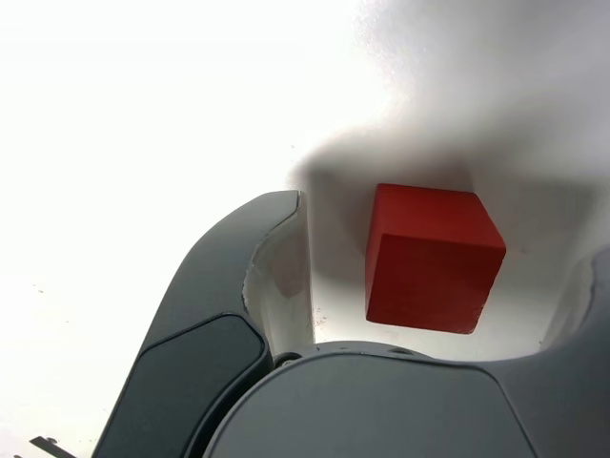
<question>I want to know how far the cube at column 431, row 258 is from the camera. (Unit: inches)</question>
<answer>4.9 inches</answer>
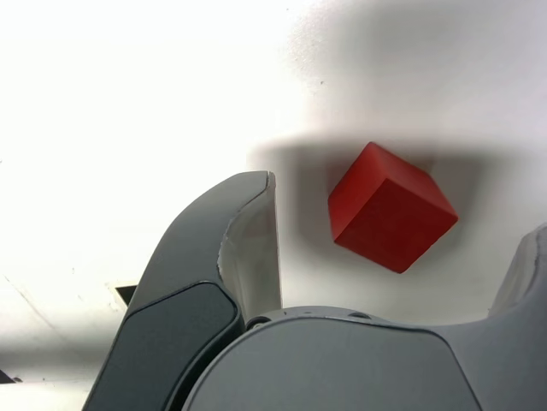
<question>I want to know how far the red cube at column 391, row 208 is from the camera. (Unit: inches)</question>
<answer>5.7 inches</answer>
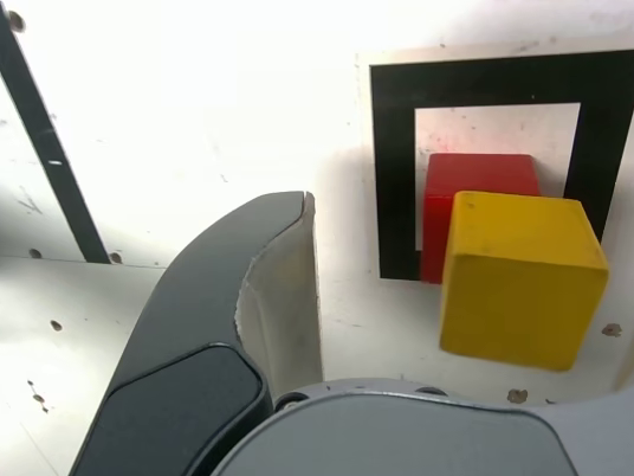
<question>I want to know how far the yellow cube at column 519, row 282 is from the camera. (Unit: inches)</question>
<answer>5.2 inches</answer>
